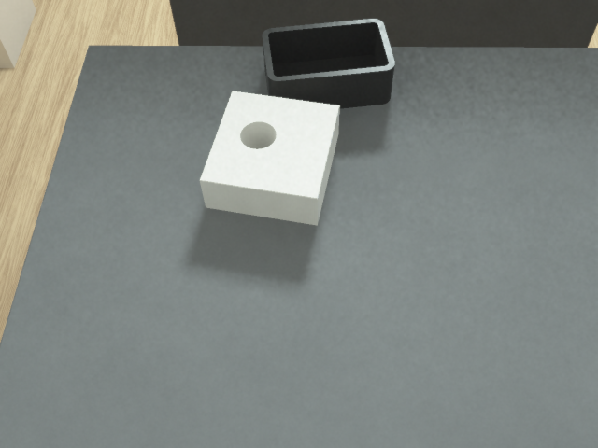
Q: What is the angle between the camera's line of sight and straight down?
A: 34 deg
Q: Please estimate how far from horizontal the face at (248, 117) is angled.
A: 0 deg
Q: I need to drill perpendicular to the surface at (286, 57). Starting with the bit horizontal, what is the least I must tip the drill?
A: 0 deg
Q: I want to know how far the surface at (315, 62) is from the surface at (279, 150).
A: 6 in
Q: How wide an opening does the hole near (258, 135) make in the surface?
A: 1 in
